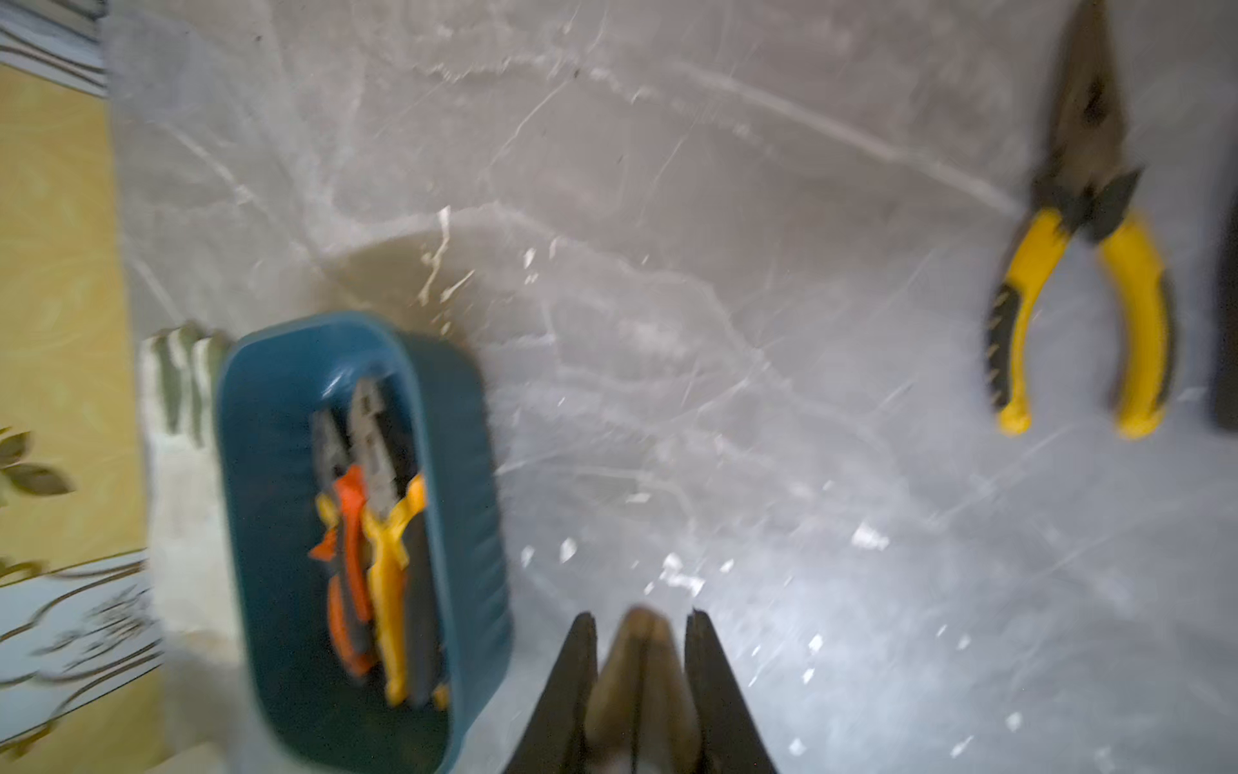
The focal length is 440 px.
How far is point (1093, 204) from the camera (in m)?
0.174
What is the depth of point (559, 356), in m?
0.262
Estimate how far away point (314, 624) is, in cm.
29.6
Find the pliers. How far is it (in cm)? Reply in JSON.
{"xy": [1085, 186], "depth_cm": 17.3}
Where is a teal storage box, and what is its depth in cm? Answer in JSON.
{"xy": [294, 369], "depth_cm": 28.4}
